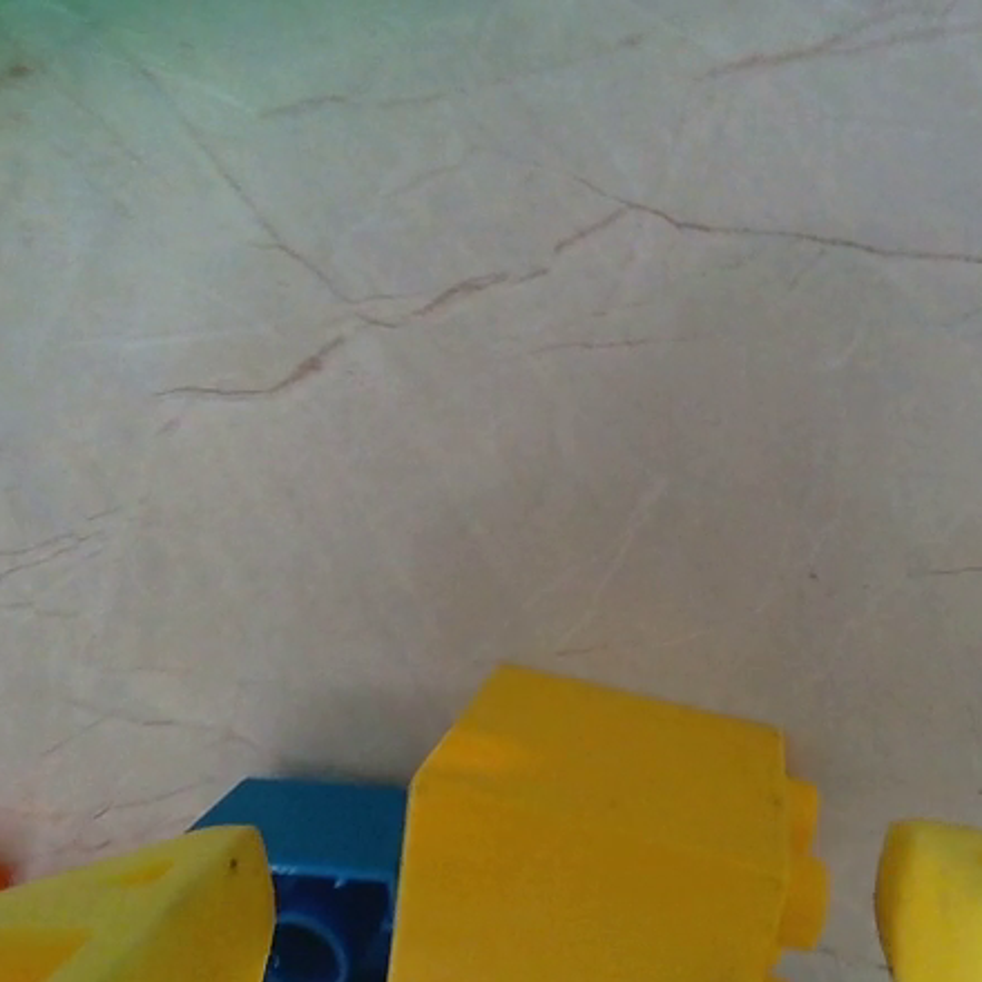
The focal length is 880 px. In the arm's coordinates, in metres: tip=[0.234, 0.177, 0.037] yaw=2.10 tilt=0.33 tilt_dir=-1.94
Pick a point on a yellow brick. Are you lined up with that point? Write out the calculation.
Yellow brick: at (601, 871)
Going straight down, the gripper lands at: (570, 869)
Offset right in the image ≈ 0.004 m
Offset up in the image ≈ 0.003 m
Image right, in the arm's axes = (cos(yaw), sin(yaw)) = (cos(2.10), sin(2.10)) = (-0.505, 0.863)
Image up, in the arm's axes = (-sin(yaw), cos(yaw)) = (-0.863, -0.505)
Move = offset right · image right + offset up · image up = 0.004 · (-0.505, 0.863) + 0.003 · (-0.863, -0.505) = (-0.005, 0.002) m
New position = tip + move = (0.234, 0.177) + (-0.005, 0.002) = (0.229, 0.179) m
Length of the move = √((-0.005)² + 0.002²) = 0.005 m
Lined up (within 0.02 m)? 0.005 < 0.02, so yes
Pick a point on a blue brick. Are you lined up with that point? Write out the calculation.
Blue brick: at (309, 949)
Going straight down, the gripper lands at: (570, 869)
Offset right in the image ≈ -0.036 m
Offset up in the image ≈ -0.020 m
Image right, in the arm's axes = (cos(yaw), sin(yaw)) = (cos(2.10), sin(2.10)) = (-0.505, 0.863)
Image up, in the arm's axes = (-sin(yaw), cos(yaw)) = (-0.863, -0.505)
Move = offset right · image right + offset up · image up = -0.036 · (-0.505, 0.863) + (-0.020) · (-0.863, -0.505) = (0.035, -0.021) m
New position = tip + move = (0.234, 0.177) + (0.035, -0.021) = (0.269, 0.156) m
Length of the move = √(0.035² + (-0.021)²) = 0.041 m
Lined up (within 0.02 m)? 0.041 ≥ 0.02, so no
